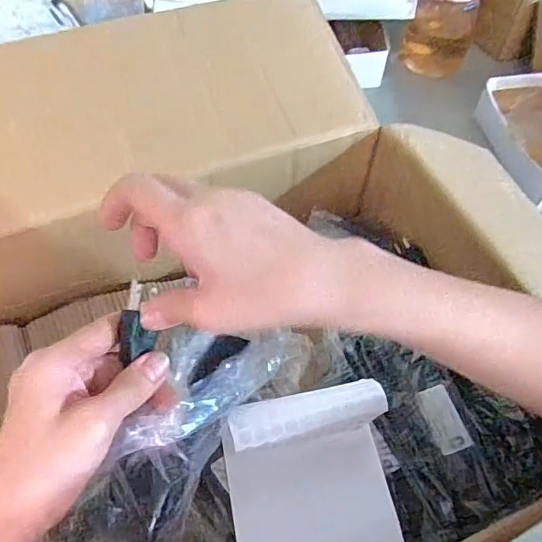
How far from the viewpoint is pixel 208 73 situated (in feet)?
1.755

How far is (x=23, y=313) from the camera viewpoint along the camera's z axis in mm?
530

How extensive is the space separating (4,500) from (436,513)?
31.1 centimetres

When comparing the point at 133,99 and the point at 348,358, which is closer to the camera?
the point at 348,358

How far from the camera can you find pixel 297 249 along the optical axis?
272mm

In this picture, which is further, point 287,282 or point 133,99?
point 133,99

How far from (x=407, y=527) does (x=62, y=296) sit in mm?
407

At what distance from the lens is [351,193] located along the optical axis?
1.990ft

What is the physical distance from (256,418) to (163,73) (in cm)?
35.6

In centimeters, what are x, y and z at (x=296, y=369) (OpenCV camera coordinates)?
(2.4, 9.3, 47.2)

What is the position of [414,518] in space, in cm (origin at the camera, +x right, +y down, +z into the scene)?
(11.3, 19.5, 39.1)

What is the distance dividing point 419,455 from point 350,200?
12.11 inches

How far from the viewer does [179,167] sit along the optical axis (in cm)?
50.6

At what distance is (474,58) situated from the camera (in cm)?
95.6

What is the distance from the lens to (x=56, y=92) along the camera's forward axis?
497 millimetres

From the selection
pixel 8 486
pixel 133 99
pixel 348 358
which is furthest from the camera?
pixel 133 99

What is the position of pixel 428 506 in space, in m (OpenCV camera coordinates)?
(0.125, 0.188, 0.395)

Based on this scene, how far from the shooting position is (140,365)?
31.4cm

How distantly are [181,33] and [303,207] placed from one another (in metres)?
0.218

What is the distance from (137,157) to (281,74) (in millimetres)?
175

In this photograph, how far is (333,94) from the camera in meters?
0.549

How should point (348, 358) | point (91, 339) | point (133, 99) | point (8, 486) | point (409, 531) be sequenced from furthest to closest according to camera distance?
point (133, 99) > point (348, 358) > point (409, 531) > point (91, 339) > point (8, 486)
